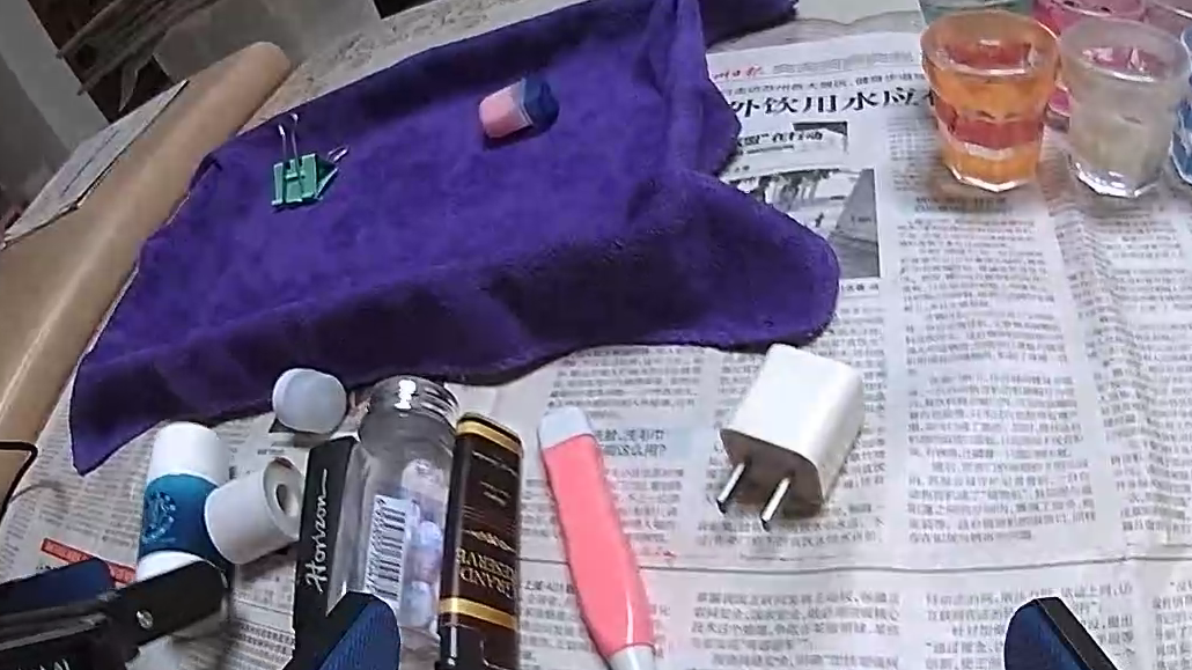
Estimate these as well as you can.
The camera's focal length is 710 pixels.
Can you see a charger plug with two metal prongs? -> Yes, a white charger plug with two metal prongs is lying on the newspaper.
Ignore everything else; how wide is the white plug at (799, 428) in inches? A rough figure will do. -> 1
When you look at this photo, can you tell me which of the two, the green clip at (301, 179) or the pink tube at (596, 537), is positioned farther away from the camera that took it? -> green clip
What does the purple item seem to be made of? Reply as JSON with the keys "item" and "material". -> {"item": "purple cloth", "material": "soft, fuzzy fabric"}
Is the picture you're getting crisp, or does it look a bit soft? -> It looks a bit soft, with fine details such as the small newsprint smeared.
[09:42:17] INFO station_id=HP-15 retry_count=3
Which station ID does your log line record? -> The log line records station ID HP-15.
